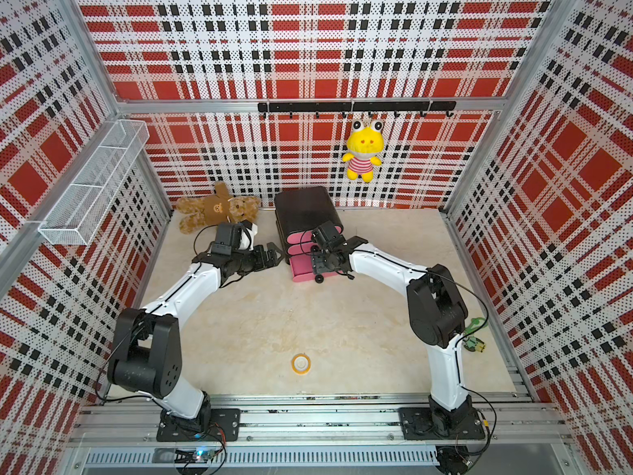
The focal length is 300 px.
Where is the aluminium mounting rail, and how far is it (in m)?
(277, 421), 0.765 m
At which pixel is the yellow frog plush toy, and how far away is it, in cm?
(364, 140), 93.0 cm
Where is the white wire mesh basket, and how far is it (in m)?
(79, 212), 0.710 m
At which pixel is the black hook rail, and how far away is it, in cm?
(317, 110), 90.0 cm
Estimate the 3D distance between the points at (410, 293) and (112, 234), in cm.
87.3
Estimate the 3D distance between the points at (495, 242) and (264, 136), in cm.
86.3
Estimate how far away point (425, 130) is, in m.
1.015
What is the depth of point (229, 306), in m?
0.987
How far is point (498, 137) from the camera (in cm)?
98.1
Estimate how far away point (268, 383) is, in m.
0.825
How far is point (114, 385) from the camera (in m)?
0.462
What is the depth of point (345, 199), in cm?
127.4
